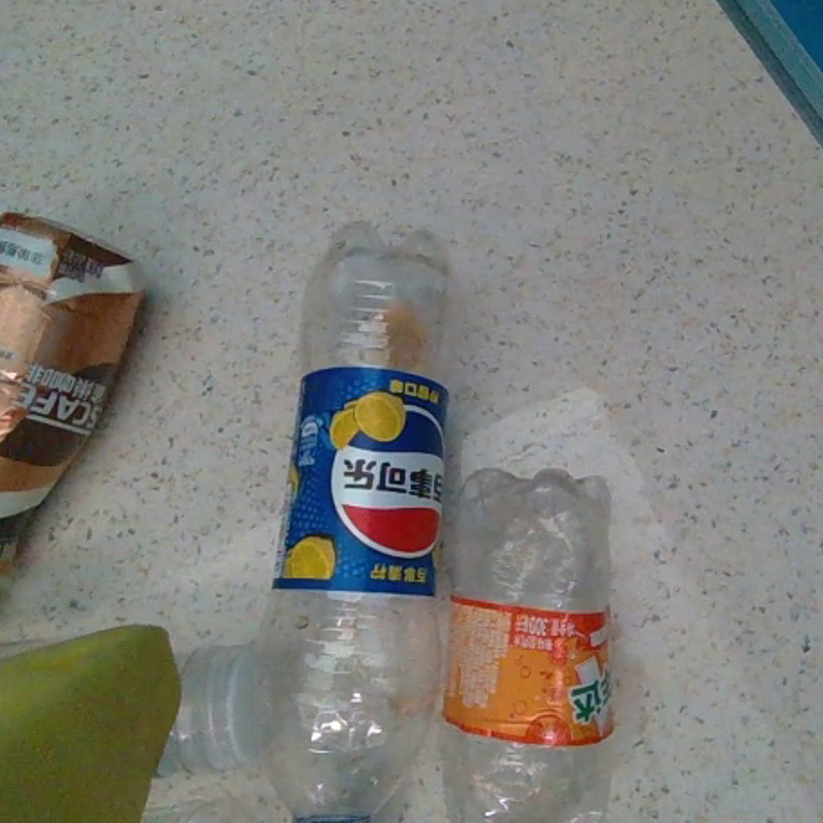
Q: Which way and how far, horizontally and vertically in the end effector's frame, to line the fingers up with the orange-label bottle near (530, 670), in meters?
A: 0.004 meters right, then 0.102 meters down.
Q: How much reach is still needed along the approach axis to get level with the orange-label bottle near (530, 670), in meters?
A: About 0.092 meters.
